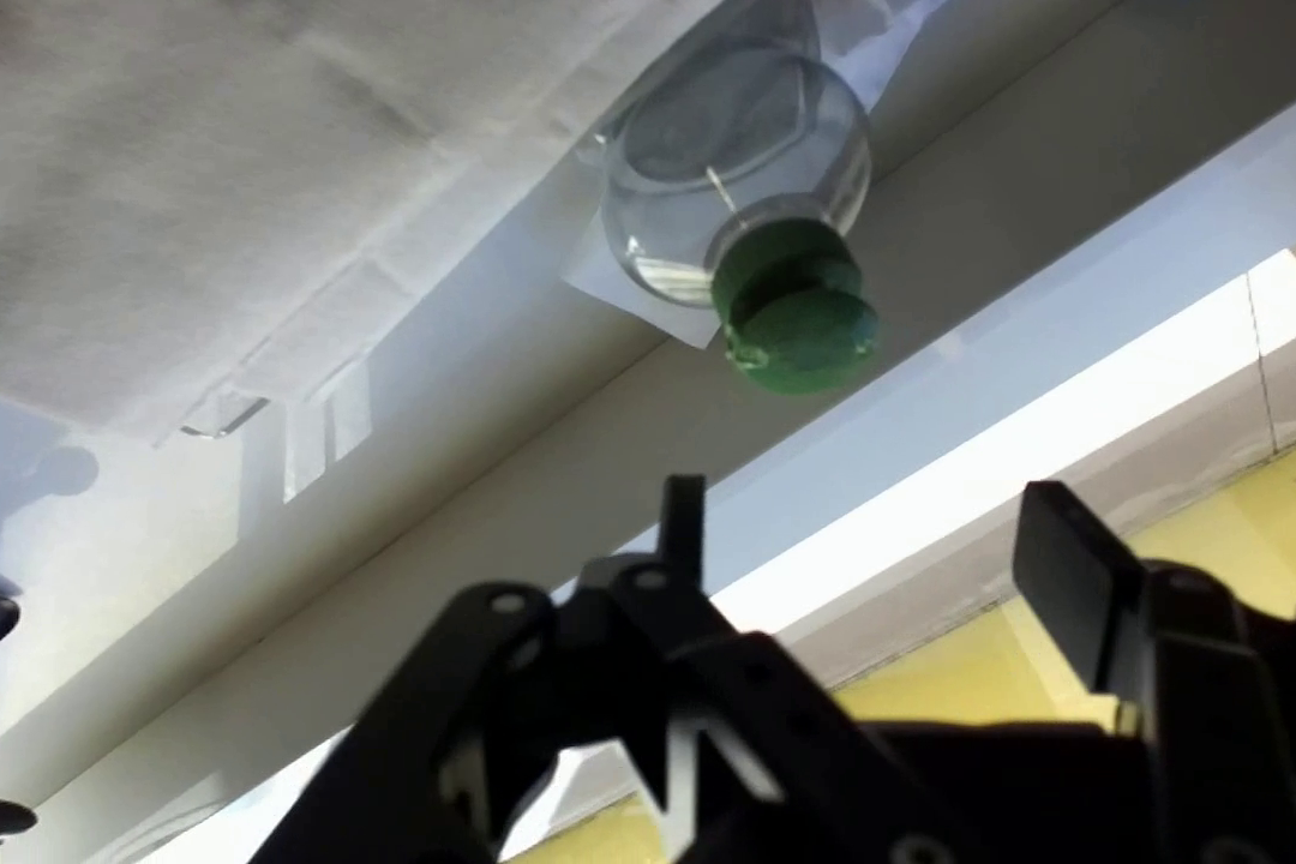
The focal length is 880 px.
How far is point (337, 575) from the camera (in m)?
0.580
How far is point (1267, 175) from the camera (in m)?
0.373
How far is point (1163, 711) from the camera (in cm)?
9.0
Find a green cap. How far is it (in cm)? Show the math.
Pixel: (798, 319)
Endpoints: (770, 224), (818, 390)
Apparent size = sqrt((818 - 770)^2 + (390 - 224)^2) = 173 px
Physical size ≈ 3.6 cm
Distance = focal length * physical size / apparent size = 880 * 3.6 / 173 = 18.3 cm
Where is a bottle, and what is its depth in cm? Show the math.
Pixel: (739, 151)
Endpoints: (604, 223), (857, 213)
Apparent size = sqrt((857 - 604)^2 + (223 - 213)^2) = 253 px
Physical size ≈ 6.0 cm
Distance = focal length * physical size / apparent size = 880 * 6.0 / 253 = 20.9 cm
